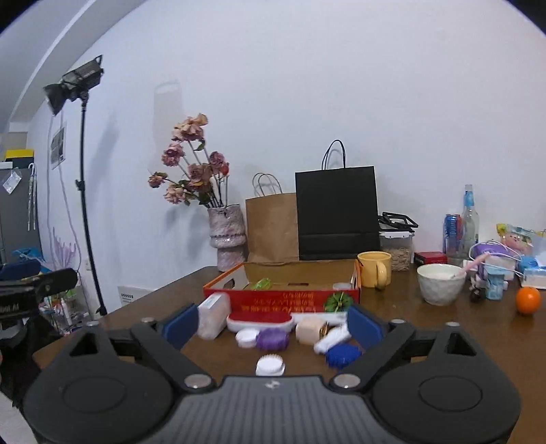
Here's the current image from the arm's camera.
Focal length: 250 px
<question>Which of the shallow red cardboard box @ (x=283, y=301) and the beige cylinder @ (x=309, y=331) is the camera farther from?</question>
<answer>The shallow red cardboard box, I'd say.</answer>
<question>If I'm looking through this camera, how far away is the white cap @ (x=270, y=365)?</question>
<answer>Somewhere near 33.6 centimeters.</answer>
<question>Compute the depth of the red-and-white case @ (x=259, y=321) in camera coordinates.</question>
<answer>The camera is 45.7 centimeters from the red-and-white case @ (x=259, y=321).</answer>
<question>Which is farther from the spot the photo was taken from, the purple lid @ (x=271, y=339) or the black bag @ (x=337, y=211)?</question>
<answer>The black bag.</answer>
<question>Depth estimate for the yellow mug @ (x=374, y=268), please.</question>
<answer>61.4 centimeters from the camera.</answer>
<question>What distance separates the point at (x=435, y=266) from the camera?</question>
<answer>Roughly 52.4 centimeters from the viewpoint.</answer>
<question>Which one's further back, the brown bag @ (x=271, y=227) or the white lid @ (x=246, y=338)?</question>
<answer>My answer is the brown bag.</answer>
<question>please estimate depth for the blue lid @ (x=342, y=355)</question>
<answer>The depth is 33.6 centimeters.</answer>
